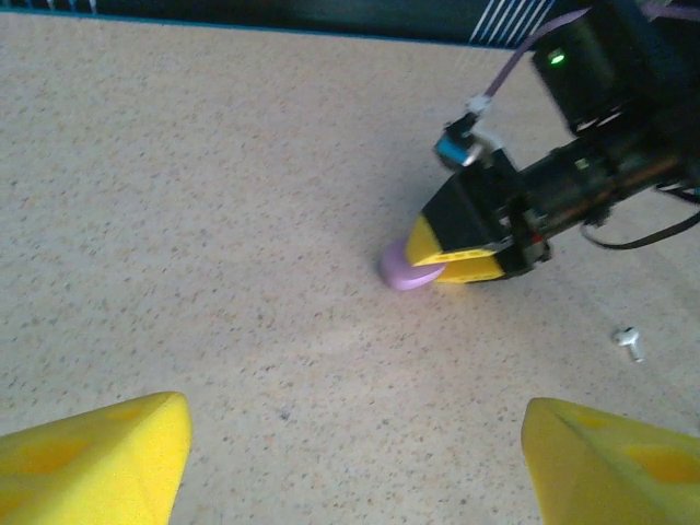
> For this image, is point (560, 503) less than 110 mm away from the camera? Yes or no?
Yes
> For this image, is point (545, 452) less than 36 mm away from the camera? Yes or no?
No
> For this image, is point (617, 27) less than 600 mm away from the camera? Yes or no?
Yes
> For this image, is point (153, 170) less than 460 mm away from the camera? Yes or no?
Yes
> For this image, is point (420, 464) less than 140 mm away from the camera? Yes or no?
No
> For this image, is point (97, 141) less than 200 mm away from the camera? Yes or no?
No
